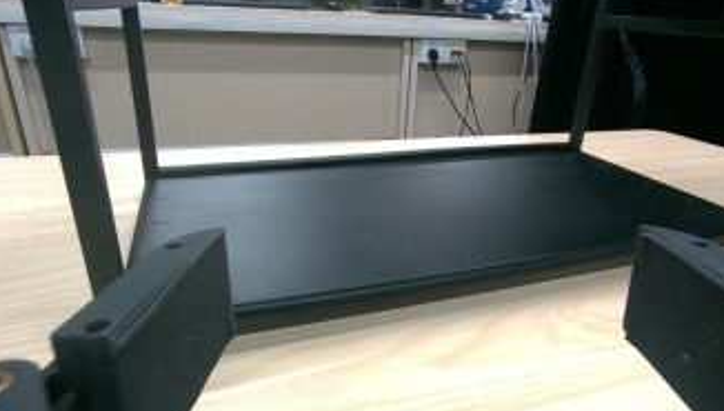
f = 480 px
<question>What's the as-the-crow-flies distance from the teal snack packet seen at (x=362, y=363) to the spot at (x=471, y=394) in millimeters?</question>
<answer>Not in view</answer>
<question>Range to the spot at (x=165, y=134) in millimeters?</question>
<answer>1421</answer>
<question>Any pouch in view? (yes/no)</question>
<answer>No</answer>
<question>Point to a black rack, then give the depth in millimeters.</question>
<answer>(x=387, y=216), 291mm</answer>
